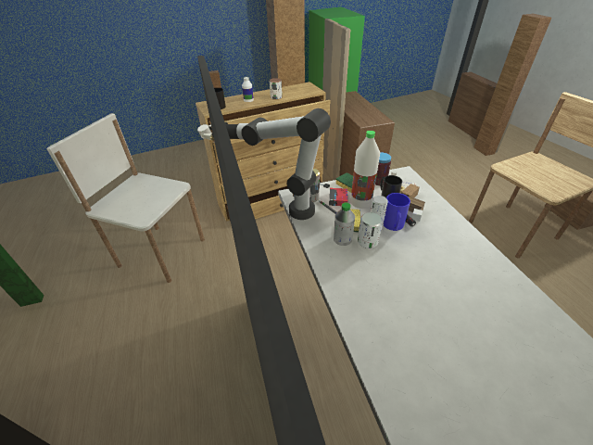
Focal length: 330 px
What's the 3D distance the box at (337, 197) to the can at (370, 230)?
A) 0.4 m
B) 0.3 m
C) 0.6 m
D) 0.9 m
B
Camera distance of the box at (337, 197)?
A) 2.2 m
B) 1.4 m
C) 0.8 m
B
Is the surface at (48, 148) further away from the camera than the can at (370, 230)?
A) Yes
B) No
A
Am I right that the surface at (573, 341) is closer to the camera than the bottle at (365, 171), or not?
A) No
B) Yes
B
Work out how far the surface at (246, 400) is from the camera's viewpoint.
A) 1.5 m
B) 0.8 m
A
